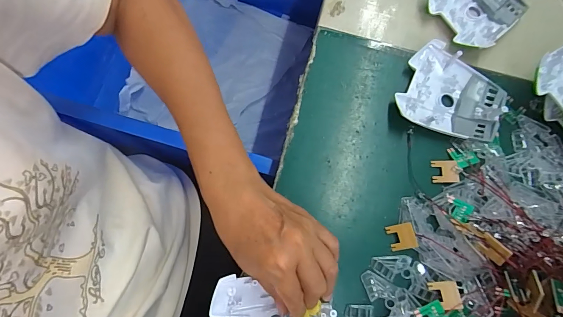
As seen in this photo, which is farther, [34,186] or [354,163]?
[354,163]

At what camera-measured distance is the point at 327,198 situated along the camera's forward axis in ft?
1.136

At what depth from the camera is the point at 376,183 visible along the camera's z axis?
353 millimetres

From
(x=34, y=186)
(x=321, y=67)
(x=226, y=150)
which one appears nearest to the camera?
(x=34, y=186)

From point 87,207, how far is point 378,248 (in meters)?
0.285

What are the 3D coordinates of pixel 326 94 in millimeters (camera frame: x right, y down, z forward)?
(52, -73, 378)

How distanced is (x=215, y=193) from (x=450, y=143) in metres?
0.259

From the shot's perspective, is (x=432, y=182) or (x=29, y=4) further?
(x=432, y=182)

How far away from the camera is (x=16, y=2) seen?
0.705 feet

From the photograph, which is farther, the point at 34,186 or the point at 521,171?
the point at 521,171

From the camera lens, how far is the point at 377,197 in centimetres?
34.9

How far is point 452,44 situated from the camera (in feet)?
1.251

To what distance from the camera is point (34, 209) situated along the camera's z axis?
223 mm

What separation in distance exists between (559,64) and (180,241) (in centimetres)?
47.4

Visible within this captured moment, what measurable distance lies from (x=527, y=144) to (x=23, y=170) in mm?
459

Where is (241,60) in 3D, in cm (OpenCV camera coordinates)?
(-9.7, -23.7, 80.2)

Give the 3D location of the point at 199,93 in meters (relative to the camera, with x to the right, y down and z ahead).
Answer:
(-0.073, -0.058, 0.292)

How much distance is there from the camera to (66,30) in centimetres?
26.2

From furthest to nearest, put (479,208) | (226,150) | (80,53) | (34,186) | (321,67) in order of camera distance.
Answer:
(80,53) → (321,67) → (479,208) → (226,150) → (34,186)

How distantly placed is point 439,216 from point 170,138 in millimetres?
323

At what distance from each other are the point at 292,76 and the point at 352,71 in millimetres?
402

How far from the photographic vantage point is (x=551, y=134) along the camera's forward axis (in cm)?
35.7

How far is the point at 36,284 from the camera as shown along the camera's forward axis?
0.255m
